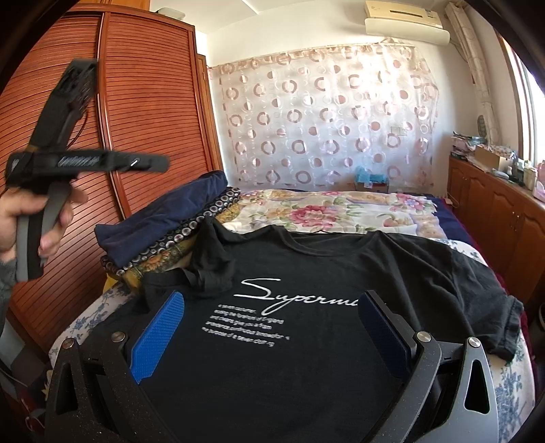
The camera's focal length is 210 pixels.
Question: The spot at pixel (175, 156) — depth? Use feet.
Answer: Looks like 3.7 feet.

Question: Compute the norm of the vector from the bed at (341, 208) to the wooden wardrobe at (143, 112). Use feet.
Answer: 4.1 feet

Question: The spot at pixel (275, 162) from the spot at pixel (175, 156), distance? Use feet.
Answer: The distance is about 4.3 feet.

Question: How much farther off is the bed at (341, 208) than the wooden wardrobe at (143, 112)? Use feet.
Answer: That's about 1.2 feet.

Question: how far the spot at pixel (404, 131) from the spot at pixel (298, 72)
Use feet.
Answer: They're about 3.8 feet apart.

